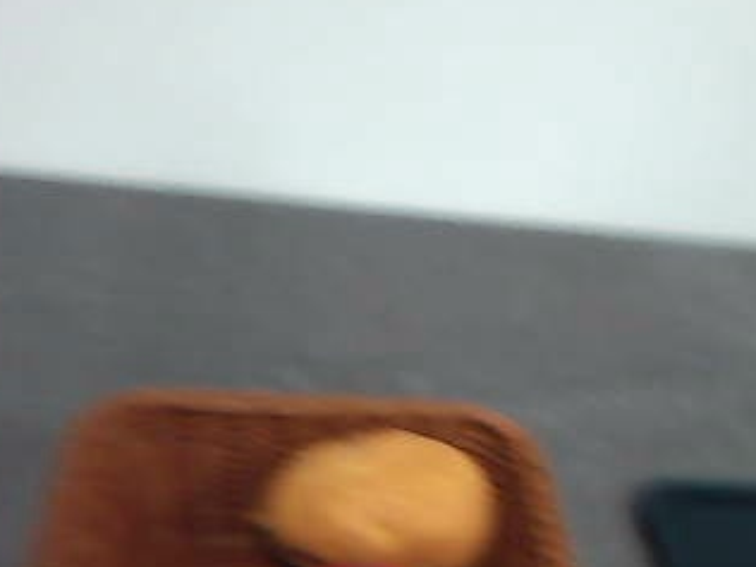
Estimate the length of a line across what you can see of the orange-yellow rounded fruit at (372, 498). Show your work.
Physical size ≈ 9.4 cm
Endpoints: (270, 480), (494, 521)
Apparent size = √((494 − 270)² + (521 − 480)²) = 228 px
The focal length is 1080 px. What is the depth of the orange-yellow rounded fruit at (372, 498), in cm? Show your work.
Depth = focal length × physical size ÷ apparent size = 1080 × 9.4 ÷ 228 = 44.5 cm
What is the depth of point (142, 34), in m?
0.664
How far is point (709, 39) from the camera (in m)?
0.745
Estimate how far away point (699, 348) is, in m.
0.715
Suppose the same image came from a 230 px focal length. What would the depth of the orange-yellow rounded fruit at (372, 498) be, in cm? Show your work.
Depth = focal length × physical size ÷ apparent size = 230 × 9.4 ÷ 228 = 9.5 cm
